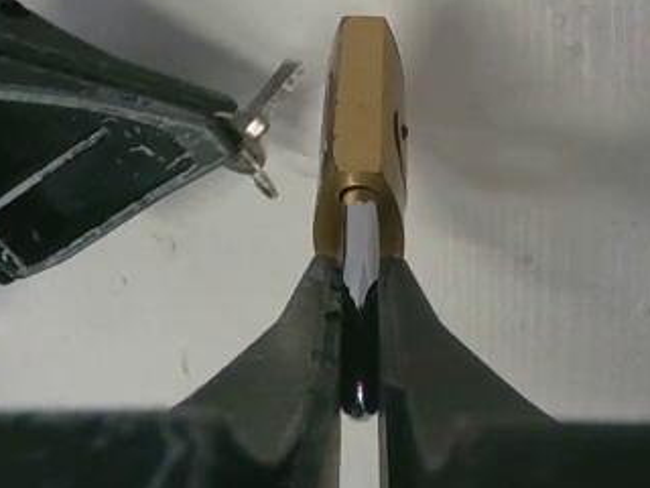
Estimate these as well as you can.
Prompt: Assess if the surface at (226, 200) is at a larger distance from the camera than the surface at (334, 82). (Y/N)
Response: Y

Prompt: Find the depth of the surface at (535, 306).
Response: about 7.3 inches

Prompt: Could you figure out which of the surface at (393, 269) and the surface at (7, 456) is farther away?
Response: the surface at (393, 269)

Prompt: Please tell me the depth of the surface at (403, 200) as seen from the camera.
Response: about 5.7 inches

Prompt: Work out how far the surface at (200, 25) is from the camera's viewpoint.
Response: about 9.4 inches

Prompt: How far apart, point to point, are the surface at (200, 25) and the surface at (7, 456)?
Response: about 8.6 inches

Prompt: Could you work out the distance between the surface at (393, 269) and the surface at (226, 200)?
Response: about 5.2 inches

